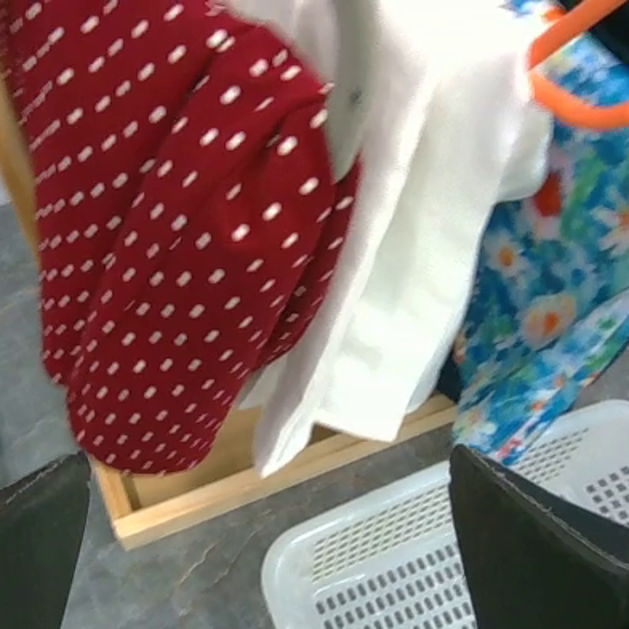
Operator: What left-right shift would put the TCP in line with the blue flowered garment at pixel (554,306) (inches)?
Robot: Right by 5.7 inches.
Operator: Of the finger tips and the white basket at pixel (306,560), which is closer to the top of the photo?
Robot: The finger tips.
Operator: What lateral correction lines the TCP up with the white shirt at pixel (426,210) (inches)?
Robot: Right by 2.4 inches.
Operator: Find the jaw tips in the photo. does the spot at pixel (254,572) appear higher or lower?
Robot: Lower.
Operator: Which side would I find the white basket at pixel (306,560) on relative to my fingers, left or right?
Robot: Right.
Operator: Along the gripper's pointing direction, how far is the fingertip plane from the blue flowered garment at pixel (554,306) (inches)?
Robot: 6.0 inches.
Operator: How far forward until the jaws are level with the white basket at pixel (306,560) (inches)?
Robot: 4.5 inches.
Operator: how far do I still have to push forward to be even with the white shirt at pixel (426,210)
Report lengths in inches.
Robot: 5.0 inches.
